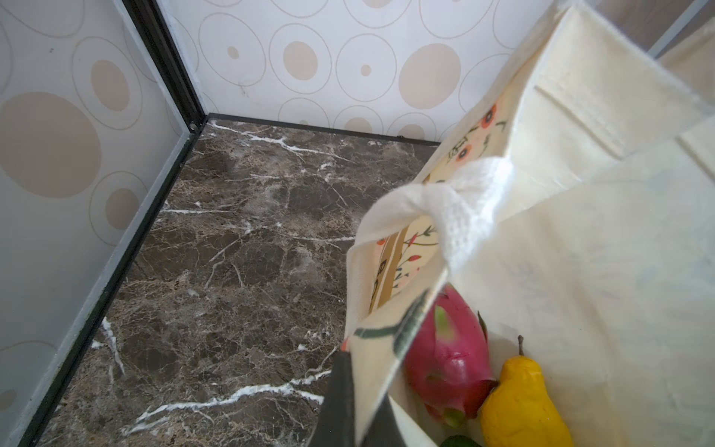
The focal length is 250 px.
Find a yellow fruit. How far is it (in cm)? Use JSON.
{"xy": [520, 419], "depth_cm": 19.3}
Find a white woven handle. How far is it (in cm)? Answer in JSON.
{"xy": [460, 202], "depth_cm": 6.7}
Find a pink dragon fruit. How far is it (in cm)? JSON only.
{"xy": [448, 371], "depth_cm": 21.8}
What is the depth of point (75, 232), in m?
0.310
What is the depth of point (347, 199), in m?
0.408
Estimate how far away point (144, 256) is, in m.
0.327
